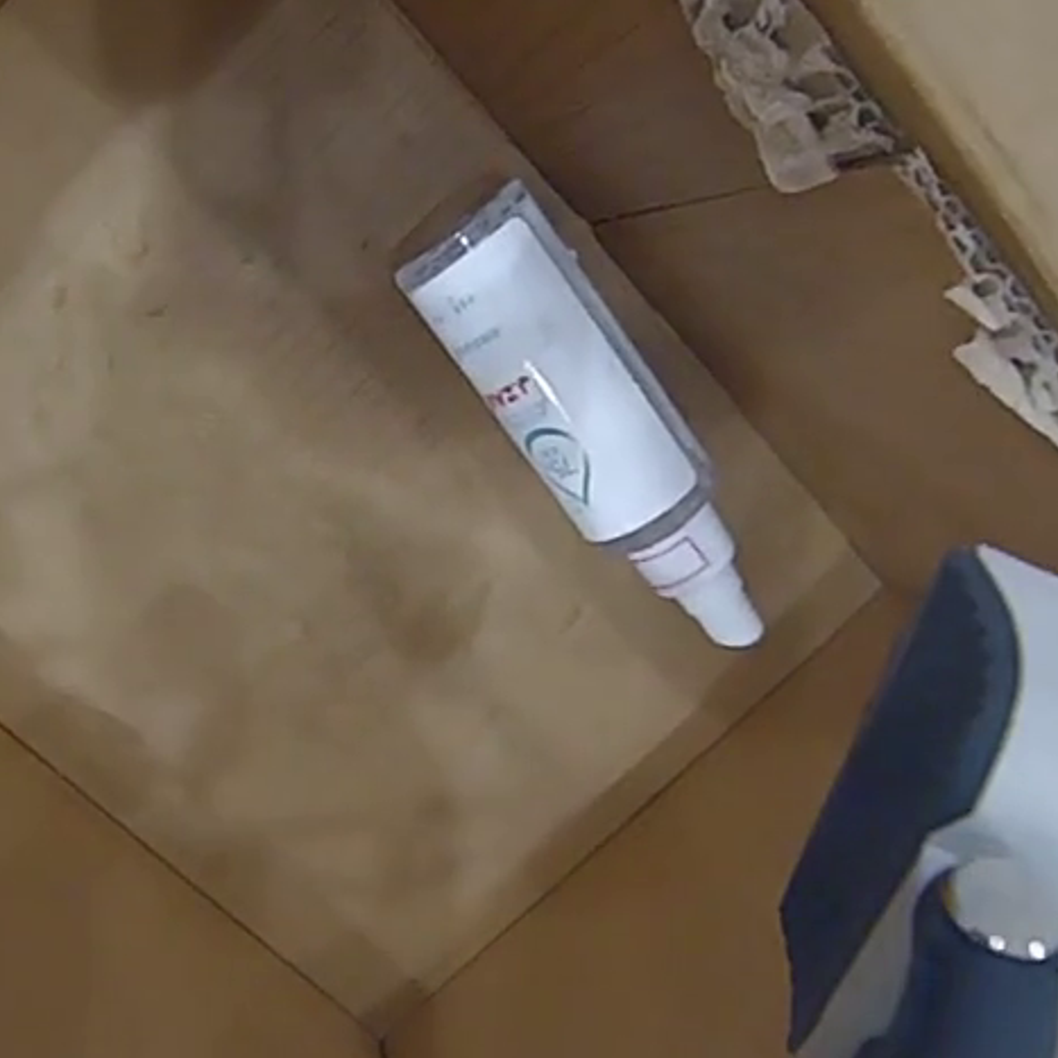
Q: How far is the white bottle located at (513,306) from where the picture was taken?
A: 0.269 metres
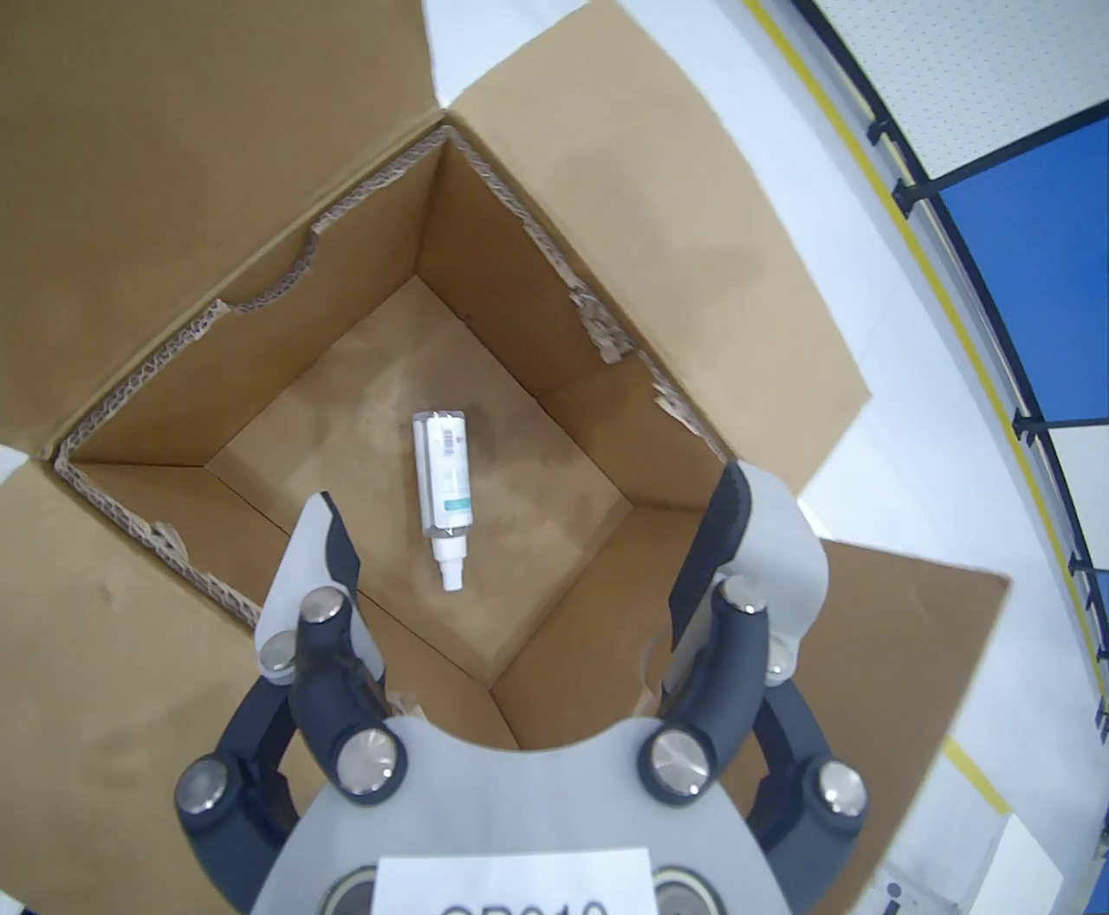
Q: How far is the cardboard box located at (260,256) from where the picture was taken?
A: 0.162 metres
